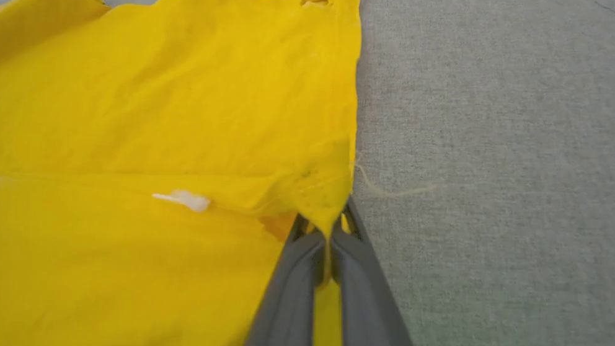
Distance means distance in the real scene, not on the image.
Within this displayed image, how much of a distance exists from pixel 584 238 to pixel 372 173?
0.094 m

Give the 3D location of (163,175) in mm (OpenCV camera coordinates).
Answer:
(-71, 1, 157)

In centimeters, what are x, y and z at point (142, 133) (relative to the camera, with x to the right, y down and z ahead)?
(-9.2, -2.2, 17.4)

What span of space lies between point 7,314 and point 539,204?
0.232 meters

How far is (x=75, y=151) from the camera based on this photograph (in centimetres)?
17.2

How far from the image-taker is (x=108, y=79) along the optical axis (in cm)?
20.1

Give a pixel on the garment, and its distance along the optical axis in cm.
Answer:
(150, 88), 19.0 cm

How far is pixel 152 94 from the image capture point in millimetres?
187

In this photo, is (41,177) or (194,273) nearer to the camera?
(194,273)

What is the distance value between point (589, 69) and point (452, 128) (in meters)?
0.099

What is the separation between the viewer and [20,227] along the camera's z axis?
0.150 meters

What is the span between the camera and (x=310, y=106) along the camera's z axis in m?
0.168

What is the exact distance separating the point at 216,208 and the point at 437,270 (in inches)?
3.87

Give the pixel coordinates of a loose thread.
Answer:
(392, 190)

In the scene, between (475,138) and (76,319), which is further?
(475,138)

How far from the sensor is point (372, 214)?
0.455 ft

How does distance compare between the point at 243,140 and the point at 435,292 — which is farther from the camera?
the point at 243,140

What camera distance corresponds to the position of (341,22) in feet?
0.671

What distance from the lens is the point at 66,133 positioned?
0.180 meters
